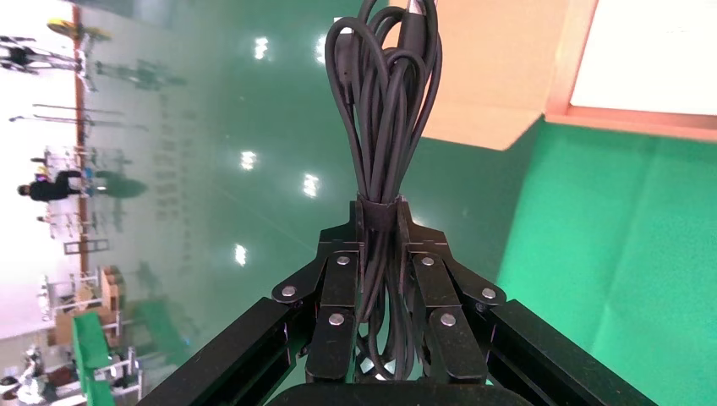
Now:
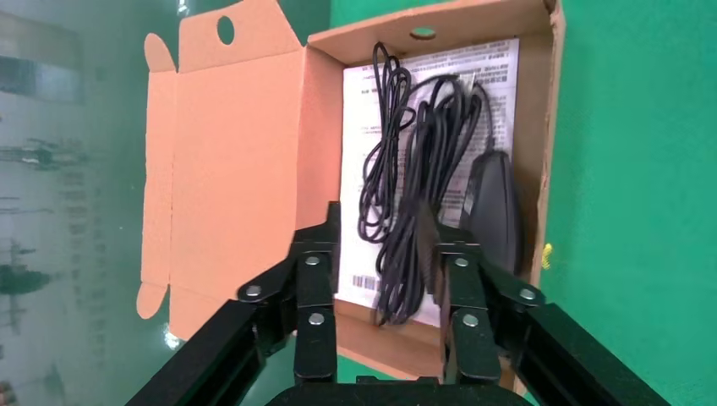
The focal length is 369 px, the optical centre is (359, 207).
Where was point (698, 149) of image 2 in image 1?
out of view
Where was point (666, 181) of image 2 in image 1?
out of view
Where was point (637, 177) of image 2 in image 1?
out of view
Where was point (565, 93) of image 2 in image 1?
out of view
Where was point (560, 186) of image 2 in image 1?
out of view
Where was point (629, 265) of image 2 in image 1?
out of view
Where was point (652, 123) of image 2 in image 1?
out of view
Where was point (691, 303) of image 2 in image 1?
out of view
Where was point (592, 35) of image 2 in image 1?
out of view
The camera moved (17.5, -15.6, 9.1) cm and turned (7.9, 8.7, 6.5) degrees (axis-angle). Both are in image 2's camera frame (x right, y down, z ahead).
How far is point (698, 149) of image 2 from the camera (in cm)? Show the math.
In image 1: out of view, so can't triangulate
Depth ≈ 18.3 cm
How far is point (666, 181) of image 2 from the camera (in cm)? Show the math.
In image 1: out of view, so can't triangulate
Depth ≈ 19.1 cm
